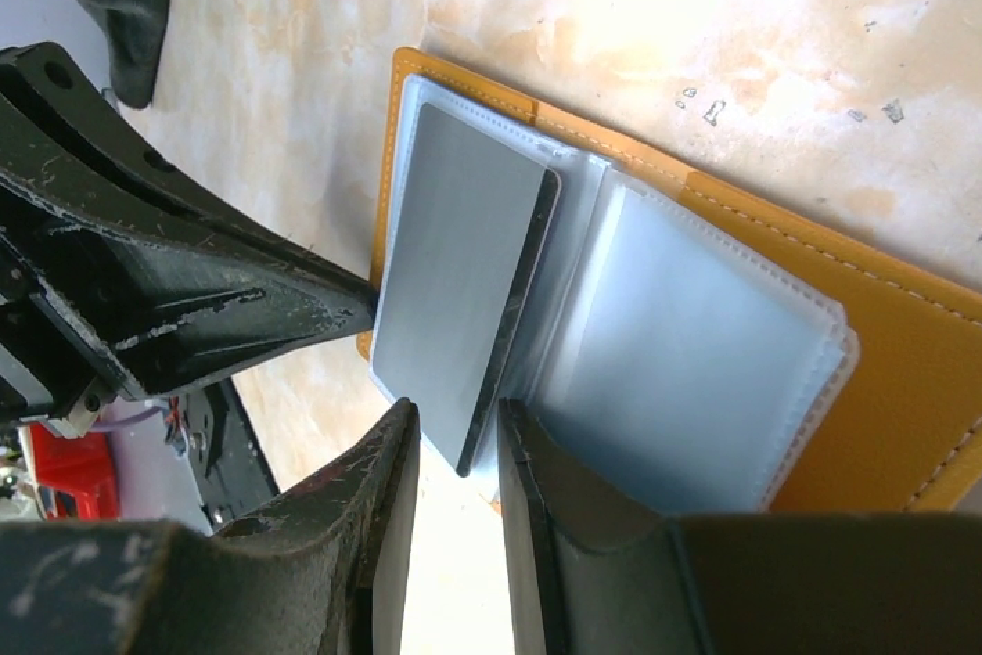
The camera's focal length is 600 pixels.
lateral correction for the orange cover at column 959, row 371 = right 3 inches
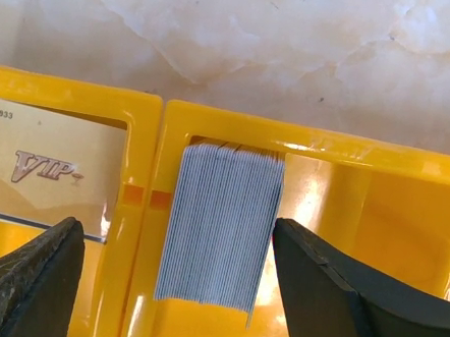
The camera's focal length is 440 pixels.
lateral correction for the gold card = left 3 inches
